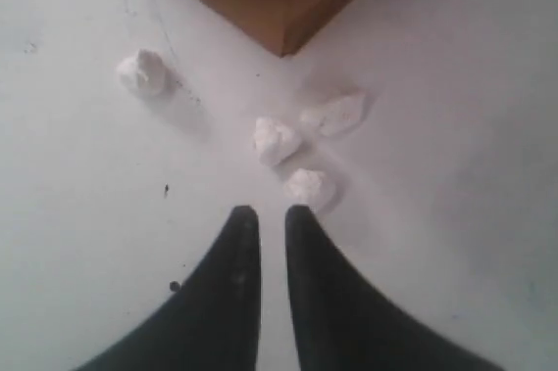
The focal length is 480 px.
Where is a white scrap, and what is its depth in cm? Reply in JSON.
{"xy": [278, 141], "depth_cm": 22.1}
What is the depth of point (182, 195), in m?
0.221
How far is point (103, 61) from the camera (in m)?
0.230
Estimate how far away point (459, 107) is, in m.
0.223
